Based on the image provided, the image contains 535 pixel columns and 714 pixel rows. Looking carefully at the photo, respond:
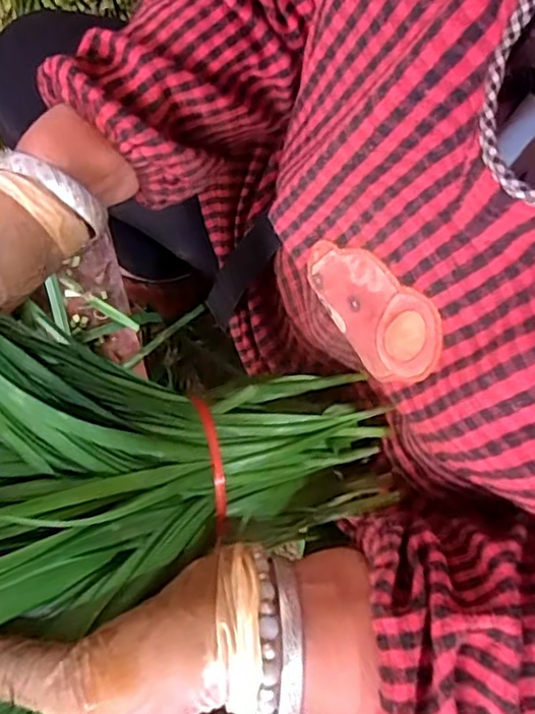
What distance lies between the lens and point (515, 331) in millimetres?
226

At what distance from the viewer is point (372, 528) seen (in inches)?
12.52

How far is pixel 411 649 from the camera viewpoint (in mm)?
270

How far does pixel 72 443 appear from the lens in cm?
29.4

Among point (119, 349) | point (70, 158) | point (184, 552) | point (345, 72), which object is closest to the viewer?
point (345, 72)

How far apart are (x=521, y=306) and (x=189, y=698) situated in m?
0.20

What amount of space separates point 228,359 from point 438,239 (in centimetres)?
57.3

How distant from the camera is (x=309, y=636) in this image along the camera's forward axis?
0.929 ft

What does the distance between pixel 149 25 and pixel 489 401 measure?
24.3 cm

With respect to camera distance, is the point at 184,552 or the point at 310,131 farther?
the point at 184,552

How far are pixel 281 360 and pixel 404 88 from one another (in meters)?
0.28

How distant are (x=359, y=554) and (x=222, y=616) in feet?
0.25

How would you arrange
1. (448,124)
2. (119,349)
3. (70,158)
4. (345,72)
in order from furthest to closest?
1. (119,349)
2. (70,158)
3. (345,72)
4. (448,124)

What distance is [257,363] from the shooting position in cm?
48.9

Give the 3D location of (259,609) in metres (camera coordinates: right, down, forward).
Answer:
(-0.005, 0.100, 0.281)

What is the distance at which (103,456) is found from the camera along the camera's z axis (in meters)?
0.30

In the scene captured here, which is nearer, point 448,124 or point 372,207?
point 448,124

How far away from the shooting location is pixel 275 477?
35.5 cm

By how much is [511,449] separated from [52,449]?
19.6 cm

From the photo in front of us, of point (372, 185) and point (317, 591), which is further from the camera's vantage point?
point (317, 591)

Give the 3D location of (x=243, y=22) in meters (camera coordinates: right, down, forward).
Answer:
(-0.012, -0.176, 0.293)

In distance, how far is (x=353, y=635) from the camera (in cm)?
28.6

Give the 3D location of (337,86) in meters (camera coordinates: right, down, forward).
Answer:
(0.031, -0.121, 0.258)
